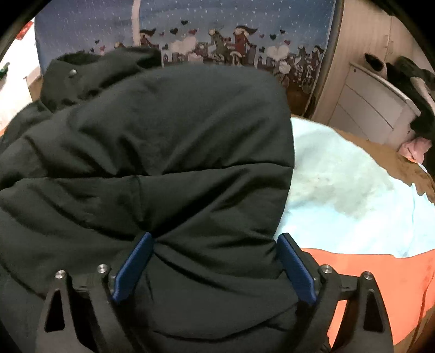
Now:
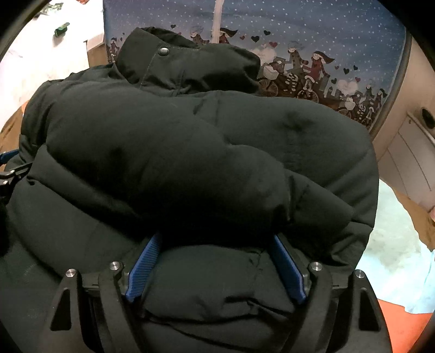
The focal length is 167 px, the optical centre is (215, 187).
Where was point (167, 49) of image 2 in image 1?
[75, 71]
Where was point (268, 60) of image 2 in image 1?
[190, 48]
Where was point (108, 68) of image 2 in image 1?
[36, 103]
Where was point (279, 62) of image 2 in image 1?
[202, 46]
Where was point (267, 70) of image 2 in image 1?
[191, 58]
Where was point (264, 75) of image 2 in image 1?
[190, 63]
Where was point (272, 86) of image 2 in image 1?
hidden
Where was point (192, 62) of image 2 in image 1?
[92, 74]
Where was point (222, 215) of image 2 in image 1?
moved
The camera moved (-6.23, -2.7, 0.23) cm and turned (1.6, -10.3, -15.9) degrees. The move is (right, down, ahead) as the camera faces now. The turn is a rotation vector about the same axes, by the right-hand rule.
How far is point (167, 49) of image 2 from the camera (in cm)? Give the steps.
In image 1: (75, 71)
Lens distortion: too large to triangulate
Depth ≈ 16.8 cm
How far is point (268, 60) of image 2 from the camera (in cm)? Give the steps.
In image 1: (190, 48)
Lens distortion: too large to triangulate
Depth ≈ 45.9 cm
